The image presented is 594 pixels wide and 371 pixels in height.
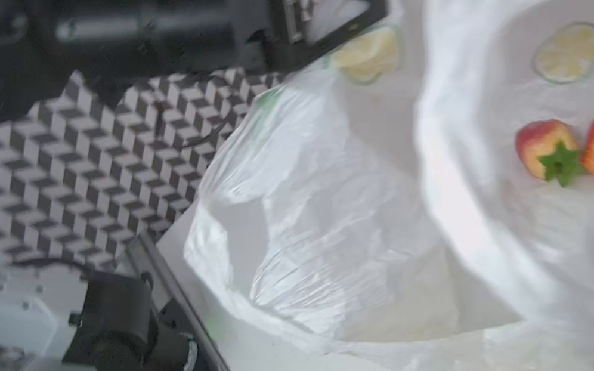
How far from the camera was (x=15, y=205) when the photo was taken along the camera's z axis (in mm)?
595

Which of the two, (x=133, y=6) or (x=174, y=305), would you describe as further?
(x=174, y=305)

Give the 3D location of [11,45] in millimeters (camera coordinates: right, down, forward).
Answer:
(-145, -68, 218)

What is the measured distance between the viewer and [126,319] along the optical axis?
374 millimetres

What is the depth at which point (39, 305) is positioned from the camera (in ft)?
1.089

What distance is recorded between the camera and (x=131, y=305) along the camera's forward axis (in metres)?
0.386

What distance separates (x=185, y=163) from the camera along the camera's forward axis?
27.77 inches

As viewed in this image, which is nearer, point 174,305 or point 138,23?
point 138,23

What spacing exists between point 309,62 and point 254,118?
0.157 ft

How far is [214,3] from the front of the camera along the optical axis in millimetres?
224

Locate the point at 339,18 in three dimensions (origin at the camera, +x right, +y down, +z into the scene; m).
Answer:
(0.026, -0.092, 0.233)

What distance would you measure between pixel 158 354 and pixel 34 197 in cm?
34.1

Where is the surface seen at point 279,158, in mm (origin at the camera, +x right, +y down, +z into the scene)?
(-9, -15, 242)

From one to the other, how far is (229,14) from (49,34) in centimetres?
9.7

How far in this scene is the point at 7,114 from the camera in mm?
239

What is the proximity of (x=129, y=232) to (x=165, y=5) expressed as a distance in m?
0.530

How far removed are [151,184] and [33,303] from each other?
14.50 inches

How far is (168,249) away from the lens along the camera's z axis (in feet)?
1.985

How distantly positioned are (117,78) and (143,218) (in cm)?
48.2

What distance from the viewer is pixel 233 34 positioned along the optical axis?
226mm
